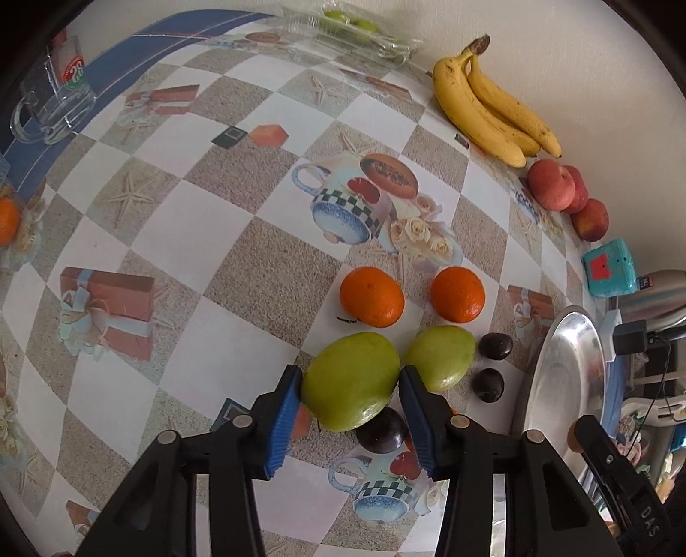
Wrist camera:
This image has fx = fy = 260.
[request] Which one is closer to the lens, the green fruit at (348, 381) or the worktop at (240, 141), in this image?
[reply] The green fruit.
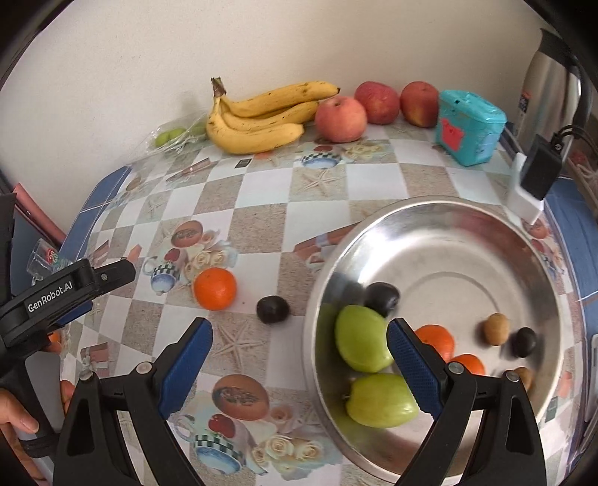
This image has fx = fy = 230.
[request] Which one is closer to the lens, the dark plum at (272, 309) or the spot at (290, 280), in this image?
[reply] The dark plum at (272, 309).
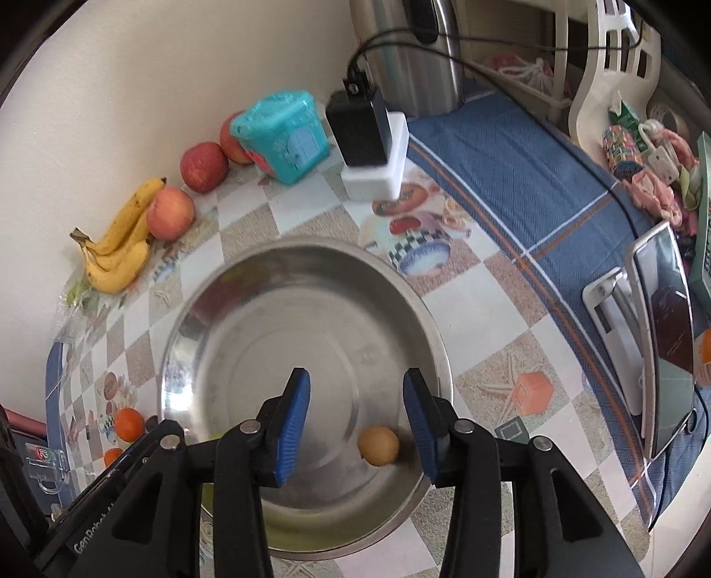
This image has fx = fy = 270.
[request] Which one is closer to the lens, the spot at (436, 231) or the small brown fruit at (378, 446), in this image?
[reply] The small brown fruit at (378, 446).
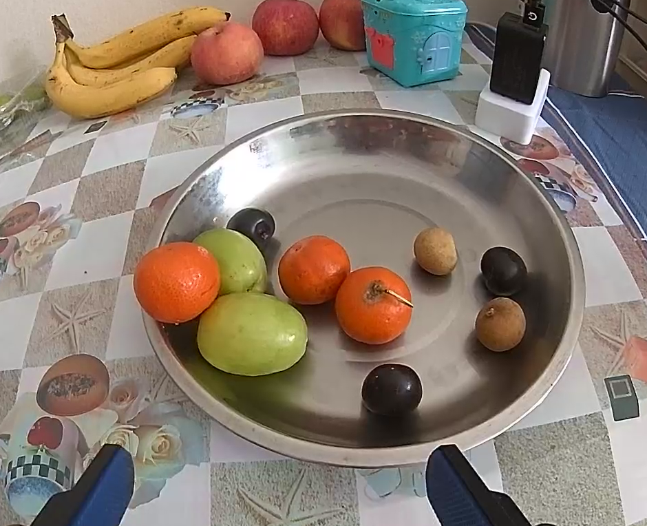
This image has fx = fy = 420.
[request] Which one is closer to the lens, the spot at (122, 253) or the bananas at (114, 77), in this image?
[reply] The spot at (122, 253).
